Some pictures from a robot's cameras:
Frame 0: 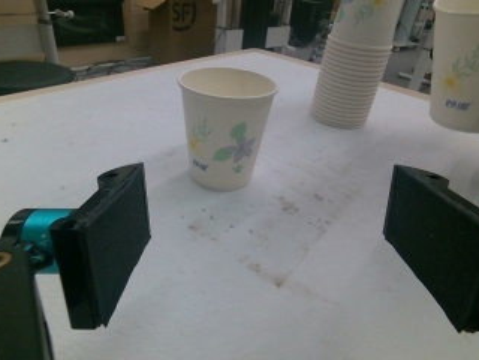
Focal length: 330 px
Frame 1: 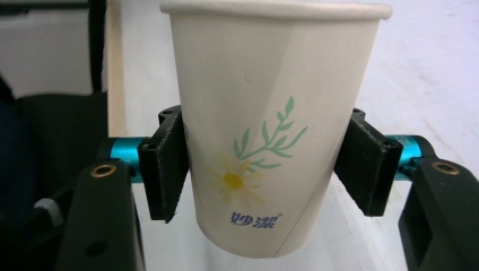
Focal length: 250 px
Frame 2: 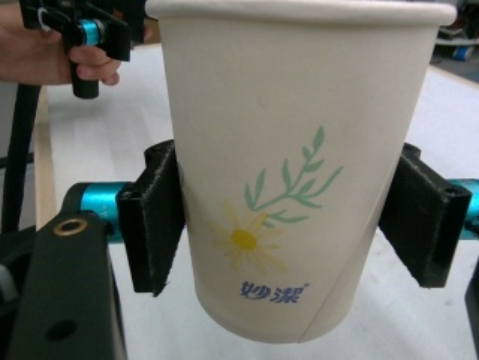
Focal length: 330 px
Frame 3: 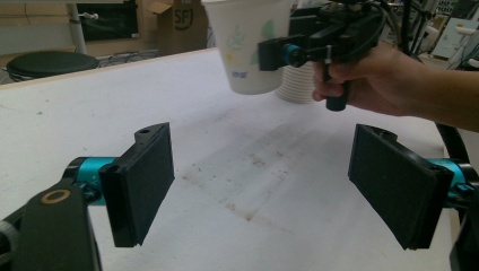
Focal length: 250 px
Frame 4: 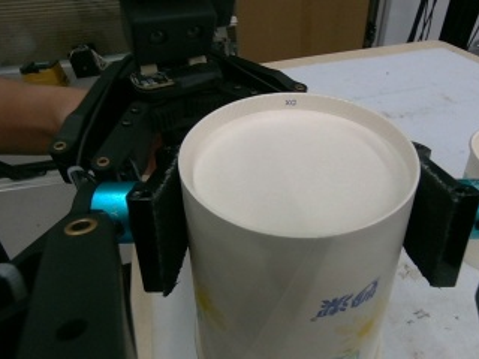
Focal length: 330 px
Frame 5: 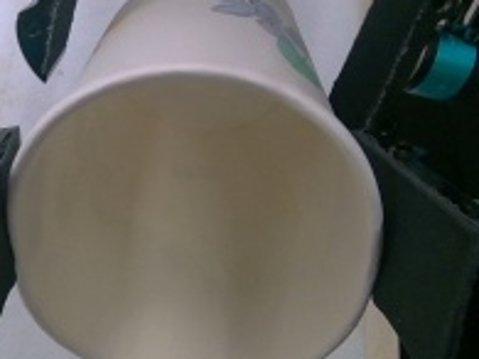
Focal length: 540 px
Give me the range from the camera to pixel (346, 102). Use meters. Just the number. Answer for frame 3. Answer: 0.287
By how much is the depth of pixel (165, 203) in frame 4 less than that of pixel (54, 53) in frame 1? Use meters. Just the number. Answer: 0.968
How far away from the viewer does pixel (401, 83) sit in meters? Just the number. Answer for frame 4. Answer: 0.445
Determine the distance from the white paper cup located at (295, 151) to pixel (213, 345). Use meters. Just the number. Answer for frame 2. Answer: 0.139
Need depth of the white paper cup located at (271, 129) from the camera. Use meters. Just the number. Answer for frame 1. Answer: 0.067
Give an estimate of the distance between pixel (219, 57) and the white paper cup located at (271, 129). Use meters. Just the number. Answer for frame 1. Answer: 0.023
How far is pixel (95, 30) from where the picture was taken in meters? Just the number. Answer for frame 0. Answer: 2.415
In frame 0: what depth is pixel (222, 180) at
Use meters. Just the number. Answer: 0.254
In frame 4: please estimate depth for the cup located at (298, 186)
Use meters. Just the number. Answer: 0.075
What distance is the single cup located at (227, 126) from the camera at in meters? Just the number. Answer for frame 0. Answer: 0.224
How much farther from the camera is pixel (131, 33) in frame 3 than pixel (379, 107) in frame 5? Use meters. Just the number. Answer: 2.395
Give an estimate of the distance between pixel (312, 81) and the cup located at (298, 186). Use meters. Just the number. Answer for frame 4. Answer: 0.428
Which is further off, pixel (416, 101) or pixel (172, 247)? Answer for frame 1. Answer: pixel (416, 101)
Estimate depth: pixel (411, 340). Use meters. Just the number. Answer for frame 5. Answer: 0.084
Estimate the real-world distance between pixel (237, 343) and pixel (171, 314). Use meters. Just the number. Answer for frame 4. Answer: 0.138
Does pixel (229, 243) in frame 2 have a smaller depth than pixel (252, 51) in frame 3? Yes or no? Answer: yes
